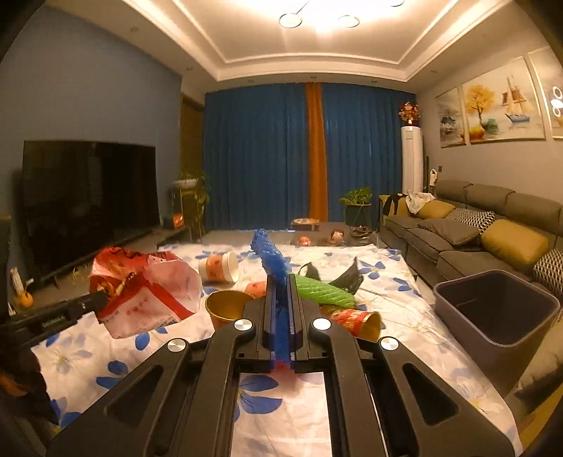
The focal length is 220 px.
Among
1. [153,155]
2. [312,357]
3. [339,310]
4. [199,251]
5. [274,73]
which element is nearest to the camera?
[312,357]

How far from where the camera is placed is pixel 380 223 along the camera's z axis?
273.1 cm

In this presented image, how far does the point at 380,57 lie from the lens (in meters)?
2.09

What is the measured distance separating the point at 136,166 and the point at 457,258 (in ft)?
8.65

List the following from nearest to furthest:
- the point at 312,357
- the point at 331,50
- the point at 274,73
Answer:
the point at 312,357, the point at 331,50, the point at 274,73

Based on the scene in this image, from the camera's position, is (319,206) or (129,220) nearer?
(129,220)

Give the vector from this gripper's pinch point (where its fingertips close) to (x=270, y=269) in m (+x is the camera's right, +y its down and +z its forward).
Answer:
(-0.006, -0.015, -0.015)

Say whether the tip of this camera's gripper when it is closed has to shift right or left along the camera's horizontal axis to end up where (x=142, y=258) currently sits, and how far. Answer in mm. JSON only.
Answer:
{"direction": "left", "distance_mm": 159}

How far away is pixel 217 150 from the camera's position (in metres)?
3.28

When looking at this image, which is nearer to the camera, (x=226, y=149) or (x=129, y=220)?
(x=129, y=220)

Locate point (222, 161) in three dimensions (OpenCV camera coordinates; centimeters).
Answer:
(-92.7, -110.1, 331.1)

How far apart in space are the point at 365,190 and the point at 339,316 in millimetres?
1368

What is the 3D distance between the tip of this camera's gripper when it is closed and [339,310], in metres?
0.18

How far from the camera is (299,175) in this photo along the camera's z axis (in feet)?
10.63

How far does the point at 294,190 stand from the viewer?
3292 mm

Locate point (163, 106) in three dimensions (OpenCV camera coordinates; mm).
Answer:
(-1395, -1469, 2007)

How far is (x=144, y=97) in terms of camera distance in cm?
164.4

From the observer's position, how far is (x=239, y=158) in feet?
10.76

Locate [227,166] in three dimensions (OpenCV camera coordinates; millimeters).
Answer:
(-849, -1017, 3324)

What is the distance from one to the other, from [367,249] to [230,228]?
308.6 centimetres

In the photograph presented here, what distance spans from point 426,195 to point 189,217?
9.430 feet

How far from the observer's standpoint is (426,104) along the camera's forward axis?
8.007 feet

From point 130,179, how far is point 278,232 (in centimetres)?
226.5

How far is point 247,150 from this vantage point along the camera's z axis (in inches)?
127.53

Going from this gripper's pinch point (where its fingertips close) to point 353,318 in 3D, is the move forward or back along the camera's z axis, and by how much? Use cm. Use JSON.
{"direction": "forward", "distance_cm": 11.3}

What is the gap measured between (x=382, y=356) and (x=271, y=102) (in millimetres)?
3628

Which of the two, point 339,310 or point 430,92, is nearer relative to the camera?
point 339,310
